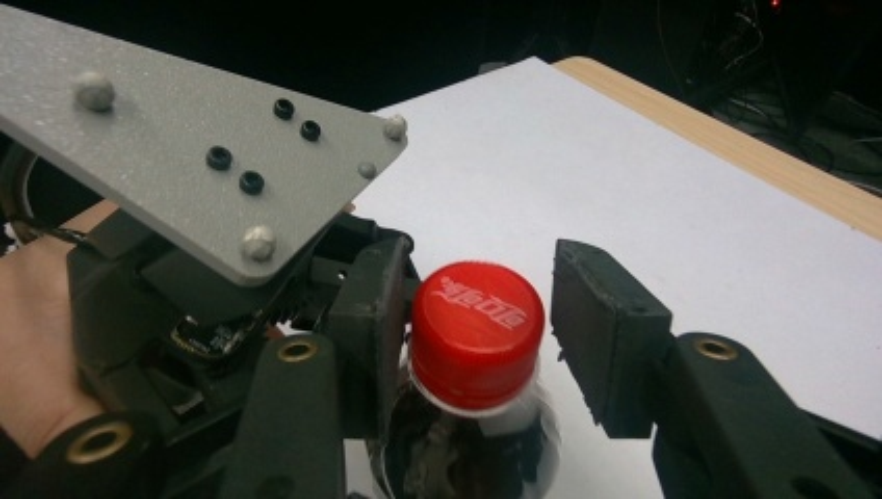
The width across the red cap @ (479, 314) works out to 25 millimetres.
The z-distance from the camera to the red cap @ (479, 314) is 84 millimetres.
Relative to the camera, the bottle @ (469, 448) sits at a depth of 119 millimetres.
